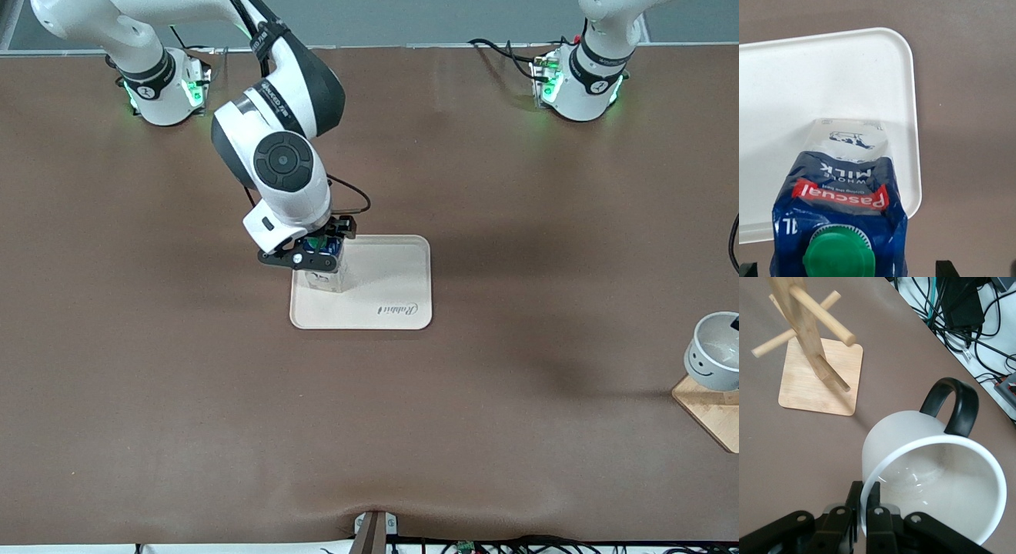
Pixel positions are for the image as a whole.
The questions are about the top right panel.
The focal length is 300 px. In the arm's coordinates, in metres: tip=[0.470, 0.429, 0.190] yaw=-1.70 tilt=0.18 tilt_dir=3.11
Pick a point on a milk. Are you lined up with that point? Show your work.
Milk: at (838, 218)
Going straight down, the gripper lands at: (846, 266)
Error right in the image ≈ -0.004 m
Error up in the image ≈ 0.031 m
Image right, in the arm's axes = (cos(yaw), sin(yaw)) = (cos(-1.70), sin(-1.70)) = (-0.129, -0.992)
Image up, in the arm's axes = (-sin(yaw), cos(yaw)) = (0.992, -0.129)
Move = error right · image right + error up · image up = -0.004 · (-0.129, -0.992) + 0.031 · (0.992, -0.129) = (0.031, 0.000) m
Target = tip + move = (0.470, 0.429) + (0.031, 0.000) = (0.501, 0.429) m
Distance to move = √(0.031² + 0.000²) = 0.031 m
Lined up (within 0.02 m)? 0.031 ≥ 0.02, so no
